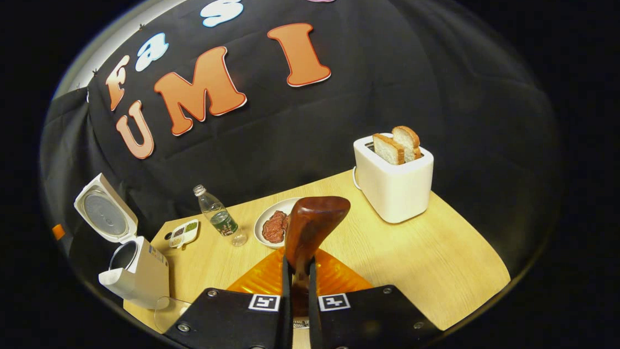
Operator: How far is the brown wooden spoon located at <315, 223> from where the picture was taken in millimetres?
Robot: around 84 millimeters
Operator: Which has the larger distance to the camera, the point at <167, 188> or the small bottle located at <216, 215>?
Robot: the point at <167, 188>
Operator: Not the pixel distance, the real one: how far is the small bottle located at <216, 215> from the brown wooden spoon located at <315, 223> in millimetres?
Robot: around 402 millimeters
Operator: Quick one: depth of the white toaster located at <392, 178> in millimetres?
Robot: around 287 millimeters
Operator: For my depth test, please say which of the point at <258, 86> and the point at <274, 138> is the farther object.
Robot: the point at <274, 138>
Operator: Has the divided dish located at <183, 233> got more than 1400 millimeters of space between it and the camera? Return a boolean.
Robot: false
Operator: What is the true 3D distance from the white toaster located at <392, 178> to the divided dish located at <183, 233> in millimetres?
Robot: around 752 millimeters
